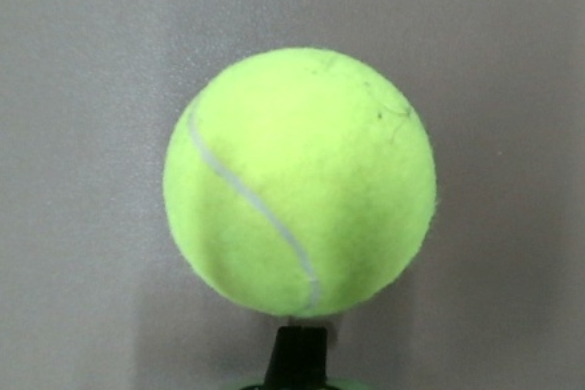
Measured across, the tennis ball comes to 6 cm.
